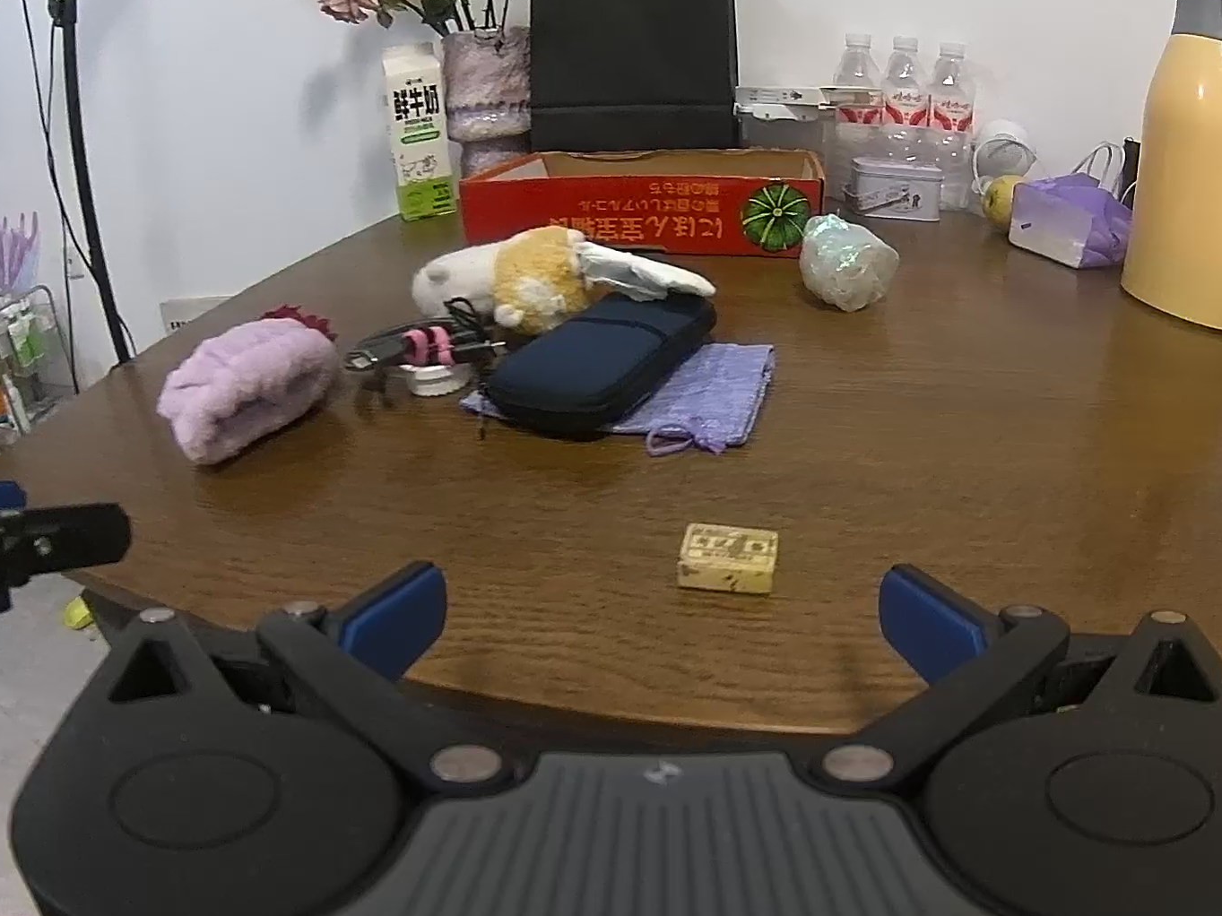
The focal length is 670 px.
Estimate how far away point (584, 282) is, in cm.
38.0
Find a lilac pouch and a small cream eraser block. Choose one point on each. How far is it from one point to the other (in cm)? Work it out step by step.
Lilac pouch: pixel (257, 376), depth ≈ 27.9 cm
Small cream eraser block: pixel (725, 558), depth ≈ 20.8 cm
Gap in the image plane ≈ 22.5 cm
Depth gap = 27.9 - 20.8 = 7.1 cm
Distance = sqrt(gap in the image plane^2 + depth gap^2) = sqrt(22.5^2 + 7.1^2) = 23.6 cm
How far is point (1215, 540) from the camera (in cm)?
20.8
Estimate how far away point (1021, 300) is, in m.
0.47
